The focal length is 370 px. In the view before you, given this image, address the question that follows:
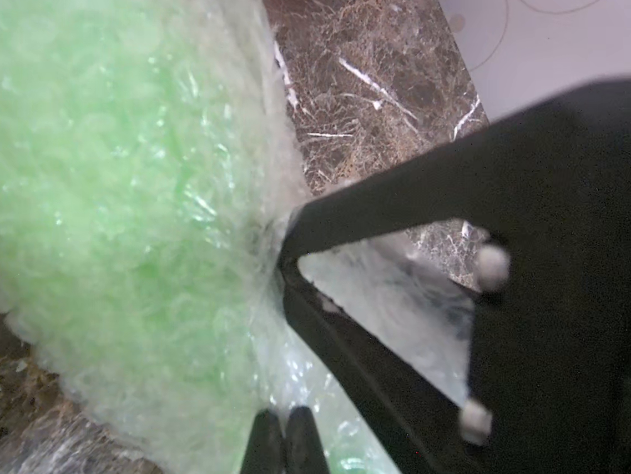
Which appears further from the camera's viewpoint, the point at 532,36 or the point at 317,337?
the point at 532,36

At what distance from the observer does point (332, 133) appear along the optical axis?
0.24 metres

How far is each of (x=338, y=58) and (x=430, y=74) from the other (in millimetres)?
115

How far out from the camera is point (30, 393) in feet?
0.40

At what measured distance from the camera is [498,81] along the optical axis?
1.426ft

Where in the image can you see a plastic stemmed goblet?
[76,144]

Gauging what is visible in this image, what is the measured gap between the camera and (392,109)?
0.29 m

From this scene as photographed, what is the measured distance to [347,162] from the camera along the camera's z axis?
0.24 m

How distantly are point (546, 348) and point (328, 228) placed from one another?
42 mm

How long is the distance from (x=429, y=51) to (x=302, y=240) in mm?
312

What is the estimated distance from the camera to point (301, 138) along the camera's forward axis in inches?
8.64

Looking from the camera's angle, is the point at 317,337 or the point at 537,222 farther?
the point at 317,337

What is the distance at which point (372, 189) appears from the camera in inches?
2.60

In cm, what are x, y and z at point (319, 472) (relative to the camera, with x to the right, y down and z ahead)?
(0.0, 4.2, 7.5)

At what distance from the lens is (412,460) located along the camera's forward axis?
0.07m

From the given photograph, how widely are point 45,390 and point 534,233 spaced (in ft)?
0.50

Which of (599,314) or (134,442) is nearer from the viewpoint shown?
(599,314)

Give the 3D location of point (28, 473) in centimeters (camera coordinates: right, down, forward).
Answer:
(-9.5, 7.3, 11.8)
